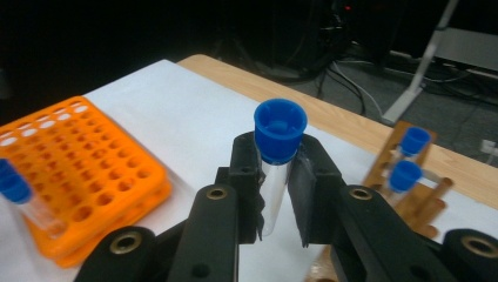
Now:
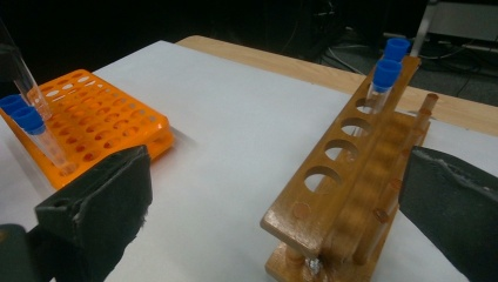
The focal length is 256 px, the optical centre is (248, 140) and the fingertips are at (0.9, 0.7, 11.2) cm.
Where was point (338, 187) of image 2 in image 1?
out of view
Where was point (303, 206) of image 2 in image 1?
out of view
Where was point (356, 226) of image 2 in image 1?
out of view
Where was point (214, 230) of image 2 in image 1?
out of view
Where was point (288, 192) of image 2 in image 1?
out of view
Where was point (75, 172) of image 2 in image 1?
[64, 235]
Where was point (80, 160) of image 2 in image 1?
[70, 218]
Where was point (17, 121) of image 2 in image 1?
[3, 193]
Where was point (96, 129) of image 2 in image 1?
[91, 177]
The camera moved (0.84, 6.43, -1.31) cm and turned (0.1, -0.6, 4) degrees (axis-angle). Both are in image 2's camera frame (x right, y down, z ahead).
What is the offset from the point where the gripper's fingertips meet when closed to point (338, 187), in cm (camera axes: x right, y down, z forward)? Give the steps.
In image 1: out of view, so can't triangulate
Depth by eye ≈ 15.6 cm
Right of the camera = (x - centre x) × depth / focal length = (338 - 248) × 15.6 / 256 = 5.5 cm
Down from the camera = (y - centre y) × depth / focal length = (187 - 140) × 15.6 / 256 = 2.9 cm
Offset = (right, down, depth) - fingertips = (5.5, 2.9, 15.6) - (0.9, 0.7, 11.2) = (4.6, 2.2, 4.4) cm
Would the fingertips close on that exact spot? no
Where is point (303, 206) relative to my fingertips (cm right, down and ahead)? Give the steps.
In image 1: out of view, so can't triangulate
Depth by eye ≈ 14.8 cm
Right of the camera = (x - centre x) × depth / focal length = (303 - 248) × 14.8 / 256 = 3.2 cm
Down from the camera = (y - centre y) × depth / focal length = (206 - 140) × 14.8 / 256 = 3.8 cm
Offset = (right, down, depth) - fingertips = (3.2, 3.8, 14.8) - (0.9, 0.7, 11.2) = (2.3, 3.1, 3.6) cm
Would the fingertips close on that exact spot? no
